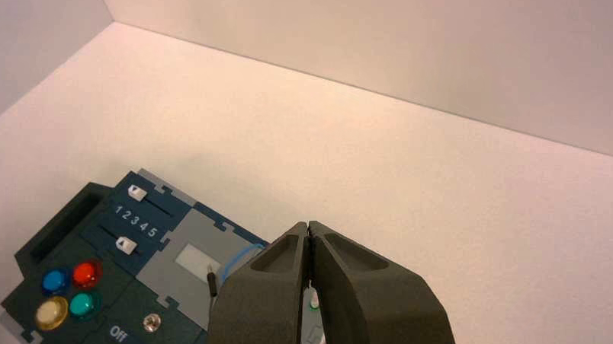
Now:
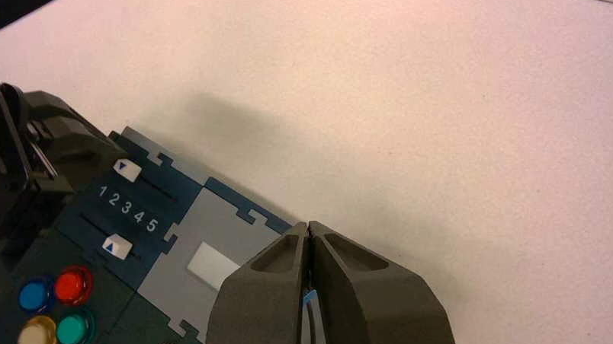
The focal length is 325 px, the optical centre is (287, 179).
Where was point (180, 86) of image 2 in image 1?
[177, 151]
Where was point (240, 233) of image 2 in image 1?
[215, 237]
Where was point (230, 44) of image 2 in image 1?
[217, 126]
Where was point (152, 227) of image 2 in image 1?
[152, 233]
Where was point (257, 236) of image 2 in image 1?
[227, 239]
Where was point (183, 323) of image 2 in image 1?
[168, 298]
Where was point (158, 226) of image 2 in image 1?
[157, 232]
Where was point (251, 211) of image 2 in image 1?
[223, 223]
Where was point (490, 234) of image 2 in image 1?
[391, 255]
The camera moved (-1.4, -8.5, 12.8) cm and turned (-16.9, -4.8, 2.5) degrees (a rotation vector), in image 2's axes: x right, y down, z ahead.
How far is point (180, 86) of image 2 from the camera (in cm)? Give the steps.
In image 1: (177, 151)
Lens distortion: small
Without the rotation = (177, 151) rotated by (16.9, 4.8, -2.5) degrees = (197, 56)
Disparity in y = 56 - 86 = -30 px
Pixels from centre = 56 - 179 = -123 px
Depth = (focal length * move down - pixels from centre * move ahead) / disparity = (325 * (-8.5) - (-123) * 12.8) / (-30) = (-2762.5 - (-1574.4)) / (-30) = -1188.1 / (-30) = 39.6 cm
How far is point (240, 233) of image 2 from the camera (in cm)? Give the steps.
In image 1: (215, 237)
Lens distortion: small
Without the rotation = (215, 237) rotated by (16.9, 4.8, -2.5) degrees = (244, 143)
Disparity in y = 143 - 233 = -90 px
Pixels from centre = 143 - 179 = -36 px
Depth = (focal length * move down - pixels from centre * move ahead) / disparity = (325 * (-8.5) - (-36) * 12.8) / (-90) = (-2762.5 - (-460.8)) / (-90) = -2301.7 / (-90) = 25.6 cm
